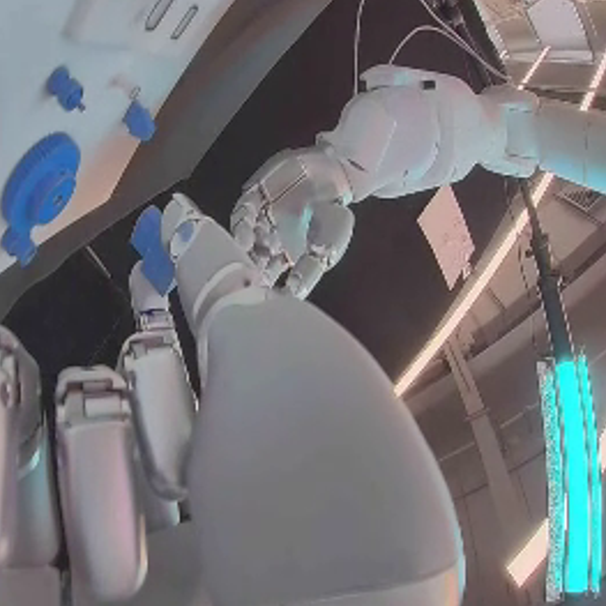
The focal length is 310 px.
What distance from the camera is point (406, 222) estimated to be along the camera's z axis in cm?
115.1

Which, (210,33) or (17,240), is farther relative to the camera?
(210,33)

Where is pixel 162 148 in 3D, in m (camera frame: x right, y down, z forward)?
(-0.181, -0.171, 0.371)

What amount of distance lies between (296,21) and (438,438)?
9.945ft

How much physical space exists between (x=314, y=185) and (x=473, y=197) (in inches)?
49.54

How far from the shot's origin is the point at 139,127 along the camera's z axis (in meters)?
0.213

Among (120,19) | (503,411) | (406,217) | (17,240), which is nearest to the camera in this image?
(120,19)

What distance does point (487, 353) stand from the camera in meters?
2.897

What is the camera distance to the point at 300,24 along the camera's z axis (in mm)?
488

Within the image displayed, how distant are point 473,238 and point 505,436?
6.314 ft

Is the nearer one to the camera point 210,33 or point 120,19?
point 120,19

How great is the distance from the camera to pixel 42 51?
0.088m

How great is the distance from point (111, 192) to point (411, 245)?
1083 mm

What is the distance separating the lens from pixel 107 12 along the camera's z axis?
10.3 centimetres

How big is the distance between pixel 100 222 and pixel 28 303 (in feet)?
1.630

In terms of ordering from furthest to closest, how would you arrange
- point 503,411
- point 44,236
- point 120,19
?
point 503,411, point 44,236, point 120,19

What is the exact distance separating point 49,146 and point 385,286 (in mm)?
1144

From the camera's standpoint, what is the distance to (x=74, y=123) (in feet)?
0.495

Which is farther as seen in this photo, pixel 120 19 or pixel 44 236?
pixel 44 236

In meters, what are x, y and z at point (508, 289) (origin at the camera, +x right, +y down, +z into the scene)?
(2.197, -0.148, 3.018)

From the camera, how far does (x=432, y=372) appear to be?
3.060 metres

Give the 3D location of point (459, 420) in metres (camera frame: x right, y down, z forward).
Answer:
(1.514, 0.844, 2.728)

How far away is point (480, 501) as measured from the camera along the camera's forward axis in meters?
2.374
